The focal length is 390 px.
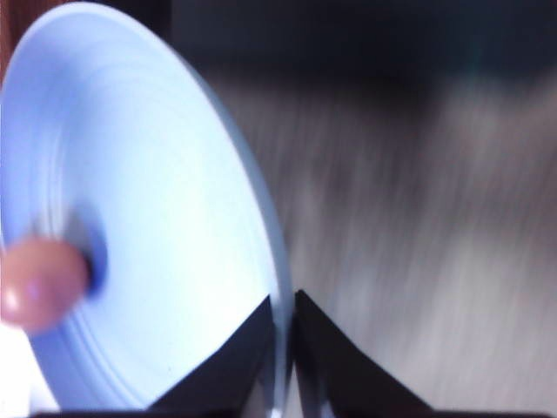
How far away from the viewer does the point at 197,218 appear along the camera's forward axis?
0.481ft

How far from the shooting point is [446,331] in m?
0.150

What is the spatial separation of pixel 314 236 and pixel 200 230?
5.6 cm

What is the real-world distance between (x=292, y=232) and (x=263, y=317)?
8.8 centimetres

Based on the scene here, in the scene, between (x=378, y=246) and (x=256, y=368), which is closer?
(x=256, y=368)

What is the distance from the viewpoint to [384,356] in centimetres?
16.6

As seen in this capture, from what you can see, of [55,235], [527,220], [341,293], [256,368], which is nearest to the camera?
[256,368]

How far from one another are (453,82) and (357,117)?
4.0 cm

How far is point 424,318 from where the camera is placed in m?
0.154

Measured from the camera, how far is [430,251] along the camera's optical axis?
15.0cm

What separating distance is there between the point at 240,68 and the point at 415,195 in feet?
0.338

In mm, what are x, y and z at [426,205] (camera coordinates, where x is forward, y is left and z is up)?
(149, -53, 1)

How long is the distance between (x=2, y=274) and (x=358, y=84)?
7.09 inches

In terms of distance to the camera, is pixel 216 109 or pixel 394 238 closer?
pixel 216 109

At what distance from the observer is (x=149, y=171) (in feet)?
0.523

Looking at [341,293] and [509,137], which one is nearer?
[509,137]

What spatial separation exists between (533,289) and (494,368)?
0.033 metres

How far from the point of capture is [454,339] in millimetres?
148

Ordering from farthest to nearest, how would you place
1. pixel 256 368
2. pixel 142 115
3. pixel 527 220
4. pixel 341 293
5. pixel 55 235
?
pixel 55 235 → pixel 341 293 → pixel 142 115 → pixel 527 220 → pixel 256 368

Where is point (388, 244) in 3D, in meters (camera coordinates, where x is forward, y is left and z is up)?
(0.160, -0.042, -0.015)

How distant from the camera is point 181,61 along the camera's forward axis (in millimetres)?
98

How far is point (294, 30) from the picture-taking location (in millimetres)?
169

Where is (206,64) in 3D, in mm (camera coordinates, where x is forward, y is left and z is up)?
(204, 41, 74)
